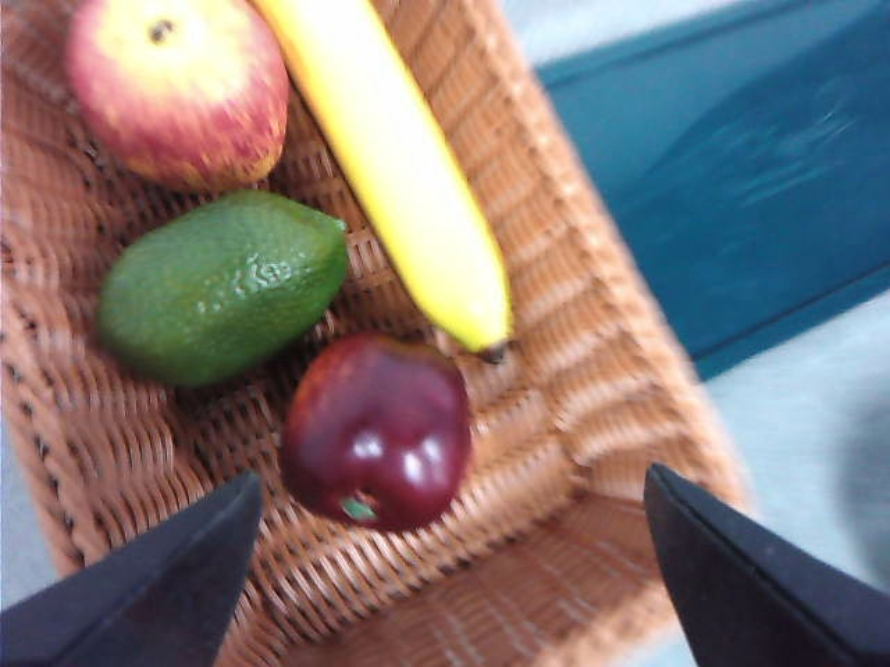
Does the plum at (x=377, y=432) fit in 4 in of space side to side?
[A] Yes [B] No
A
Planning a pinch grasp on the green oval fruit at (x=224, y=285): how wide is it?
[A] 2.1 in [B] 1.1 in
A
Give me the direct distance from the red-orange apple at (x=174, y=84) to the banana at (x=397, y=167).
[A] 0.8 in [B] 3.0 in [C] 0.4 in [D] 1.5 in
B
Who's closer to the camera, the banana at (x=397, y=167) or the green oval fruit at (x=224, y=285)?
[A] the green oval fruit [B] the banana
A
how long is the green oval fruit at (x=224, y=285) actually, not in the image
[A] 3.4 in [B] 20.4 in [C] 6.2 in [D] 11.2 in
A
